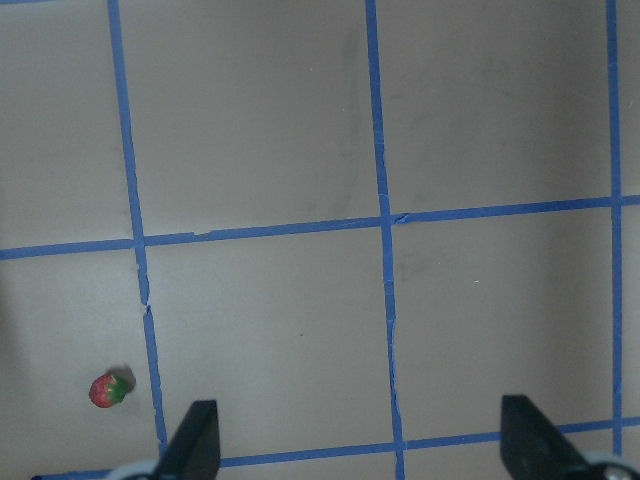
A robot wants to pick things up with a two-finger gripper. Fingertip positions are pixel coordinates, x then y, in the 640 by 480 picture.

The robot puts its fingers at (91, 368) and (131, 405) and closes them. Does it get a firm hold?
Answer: Yes

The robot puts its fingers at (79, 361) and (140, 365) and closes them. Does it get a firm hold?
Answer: No

